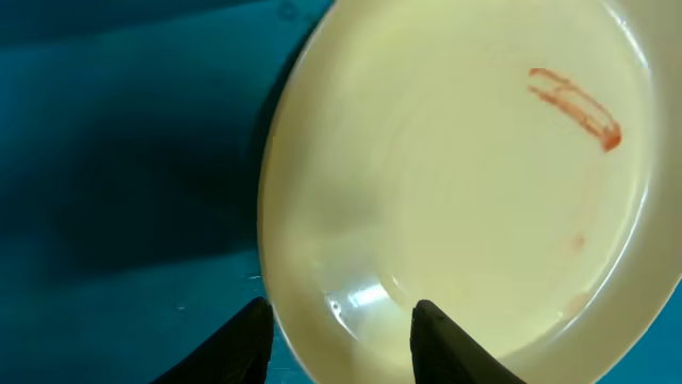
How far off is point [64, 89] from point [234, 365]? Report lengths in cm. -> 8.5cm.
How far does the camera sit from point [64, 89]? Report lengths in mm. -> 91mm.
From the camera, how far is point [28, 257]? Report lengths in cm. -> 9.8cm.
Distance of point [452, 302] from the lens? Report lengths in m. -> 0.143m.
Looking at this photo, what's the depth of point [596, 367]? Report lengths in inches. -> 6.5in.
